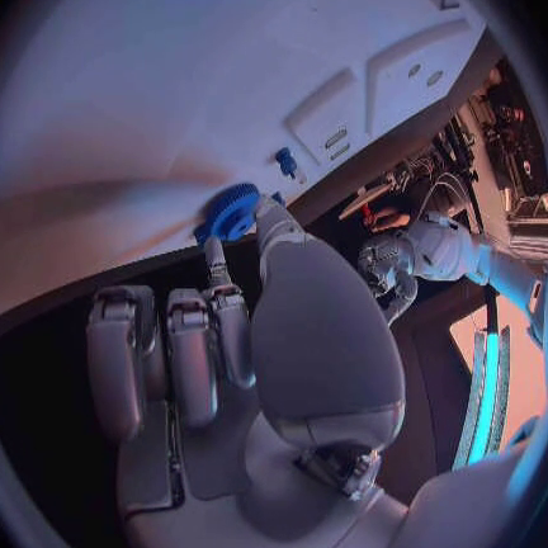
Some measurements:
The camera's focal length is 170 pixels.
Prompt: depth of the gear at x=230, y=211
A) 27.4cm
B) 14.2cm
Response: B)

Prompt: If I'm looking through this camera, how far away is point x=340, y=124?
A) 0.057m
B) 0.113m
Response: B)

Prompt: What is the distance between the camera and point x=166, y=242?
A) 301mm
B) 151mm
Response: B)

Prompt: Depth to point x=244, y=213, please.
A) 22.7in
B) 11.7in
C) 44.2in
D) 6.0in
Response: D)

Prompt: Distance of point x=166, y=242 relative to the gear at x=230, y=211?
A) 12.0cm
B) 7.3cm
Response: B)

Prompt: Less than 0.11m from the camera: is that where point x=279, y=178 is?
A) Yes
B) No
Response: B)

